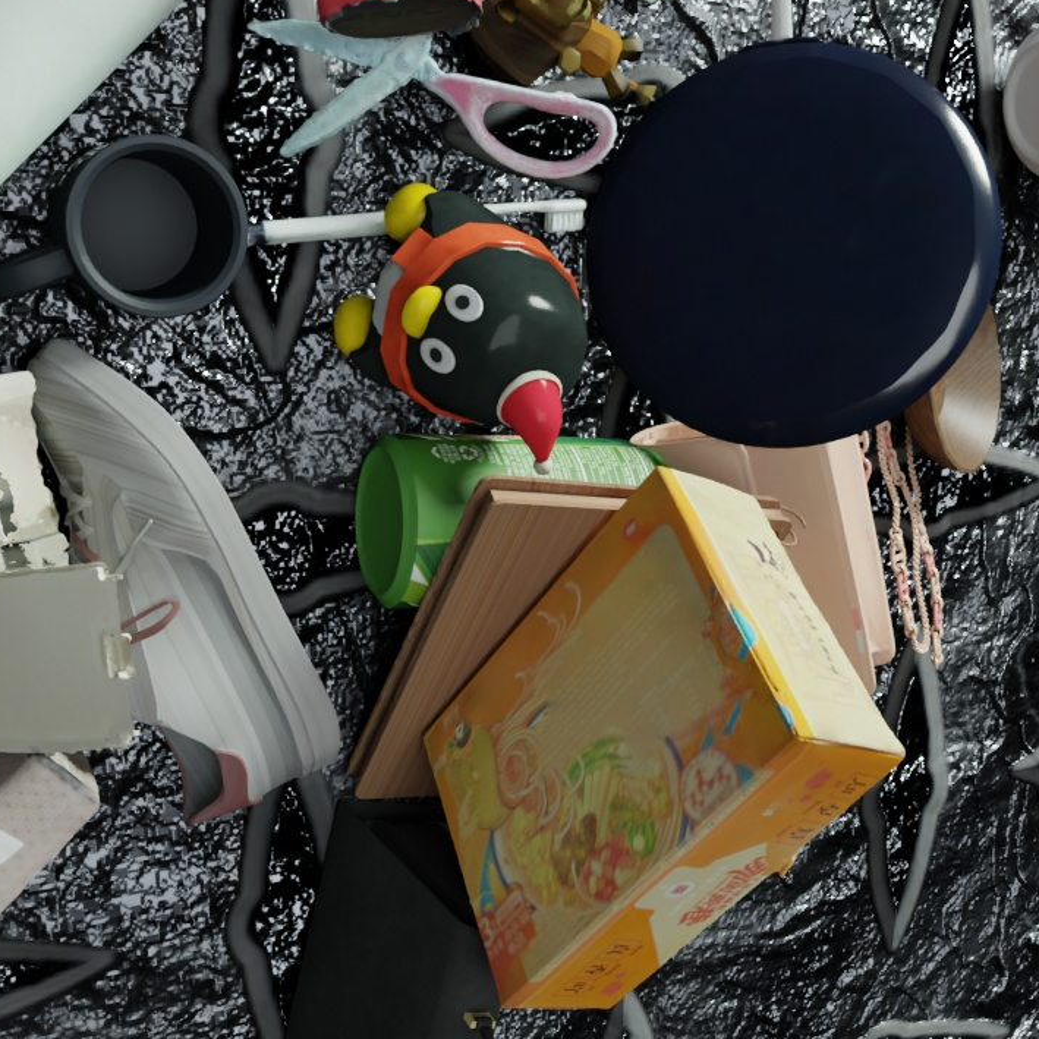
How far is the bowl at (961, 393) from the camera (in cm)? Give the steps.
Edge pixels: (997, 327), (910, 434)
Actual size across the line of sight ≈ 7.8 cm
Apparent size = √((997 − 910)² + (434 − 327)²) = 138 px
Focal length ≈ 1340 px
Depth = focal length × actual size / apparent size = 1340 × 7.8 / 138 = 75.7 cm
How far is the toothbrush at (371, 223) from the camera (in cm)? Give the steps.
Edge pixels: (247, 238), (582, 215)
Actual size across the line of sight ≈ 16.1 cm
Apparent size = √((582 − 247)² + (238 − 215)²) = 336 px
Depth = focal length × actual size / apparent size = 1340 × 16.1 / 336 = 64.2 cm
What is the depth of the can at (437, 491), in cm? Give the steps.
Edge pixels: (373, 595), (644, 448)
Actual size across the line of sight ≈ 15.1 cm
Apparent size = √((644 − 373)² + (595 − 448)²) = 308 px
Depth = focal length × actual size / apparent size = 1340 × 15.1 / 308 = 65.7 cm
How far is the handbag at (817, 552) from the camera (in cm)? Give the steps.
Edge pixels: (636, 434), (874, 686)
Actual size across the line of sight ≈ 19.7 cm
Apparent size = √((874 − 636)² + (686 − 434)²) = 347 px
Depth = focal length × actual size / apparent size = 1340 × 19.7 / 347 = 76.1 cm
